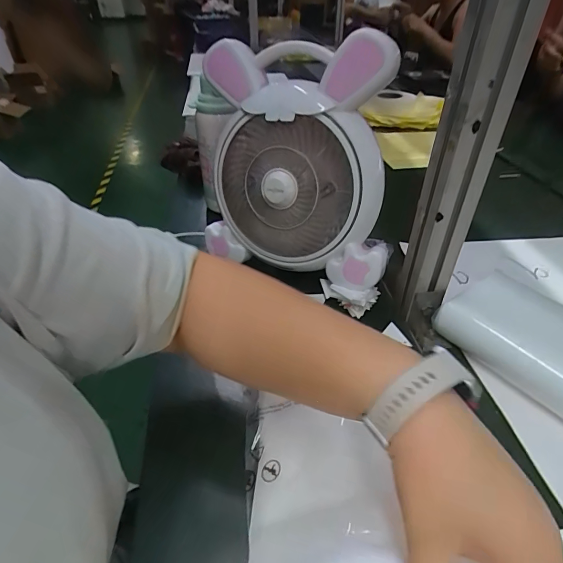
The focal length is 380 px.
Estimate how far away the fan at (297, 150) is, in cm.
45.6
